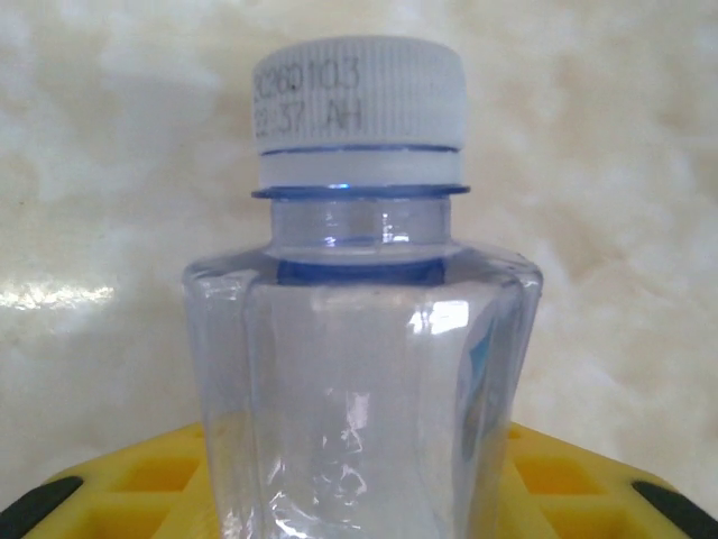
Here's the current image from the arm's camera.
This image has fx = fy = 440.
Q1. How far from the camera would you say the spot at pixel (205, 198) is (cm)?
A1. 12.1

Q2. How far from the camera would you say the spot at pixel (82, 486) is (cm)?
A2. 6.1

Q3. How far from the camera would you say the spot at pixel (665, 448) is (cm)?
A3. 21.0

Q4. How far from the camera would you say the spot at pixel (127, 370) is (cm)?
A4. 11.8

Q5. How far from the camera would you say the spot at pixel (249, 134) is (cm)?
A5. 12.4

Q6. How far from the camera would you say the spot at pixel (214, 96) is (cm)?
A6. 12.0

